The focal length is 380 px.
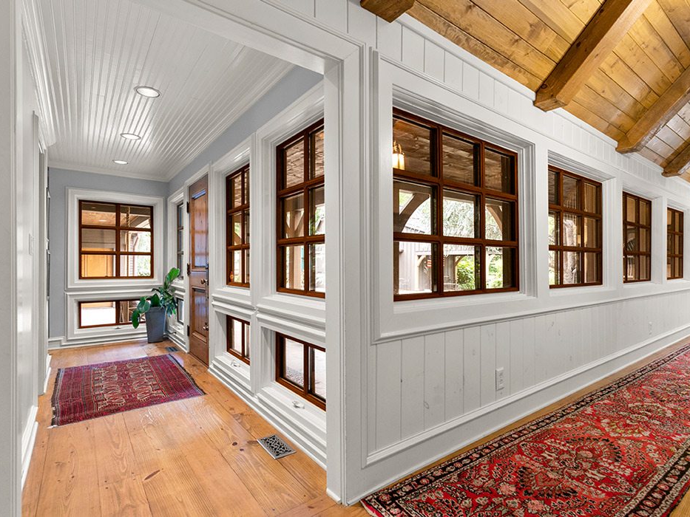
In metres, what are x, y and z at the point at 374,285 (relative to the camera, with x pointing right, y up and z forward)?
(0.15, -0.13, 1.81)

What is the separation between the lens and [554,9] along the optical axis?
2158mm

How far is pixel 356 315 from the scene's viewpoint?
1.75 meters

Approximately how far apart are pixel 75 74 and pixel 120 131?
3.97ft

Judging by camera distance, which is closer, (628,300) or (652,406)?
(652,406)

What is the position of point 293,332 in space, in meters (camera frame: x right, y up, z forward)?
(-0.32, -0.47, 2.40)

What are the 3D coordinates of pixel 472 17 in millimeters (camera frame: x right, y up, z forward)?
(705, 1331, 2038)

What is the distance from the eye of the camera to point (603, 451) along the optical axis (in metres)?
2.05

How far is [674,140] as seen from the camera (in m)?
4.09

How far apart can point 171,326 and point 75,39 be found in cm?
391

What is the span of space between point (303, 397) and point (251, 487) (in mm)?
697

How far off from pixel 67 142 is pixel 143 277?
217 cm

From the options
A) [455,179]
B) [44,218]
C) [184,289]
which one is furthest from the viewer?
[184,289]

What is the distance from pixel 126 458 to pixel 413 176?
7.46ft

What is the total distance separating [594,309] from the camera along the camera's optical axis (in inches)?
128

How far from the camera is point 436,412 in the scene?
2073mm

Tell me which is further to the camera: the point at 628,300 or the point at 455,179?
the point at 628,300

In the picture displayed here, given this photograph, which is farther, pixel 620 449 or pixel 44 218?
pixel 44 218

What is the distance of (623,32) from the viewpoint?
2.26 m

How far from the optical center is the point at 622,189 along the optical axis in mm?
3803

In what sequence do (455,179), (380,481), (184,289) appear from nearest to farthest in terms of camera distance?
1. (380,481)
2. (455,179)
3. (184,289)

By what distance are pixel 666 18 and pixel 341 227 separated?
288 centimetres

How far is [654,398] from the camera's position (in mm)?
2822
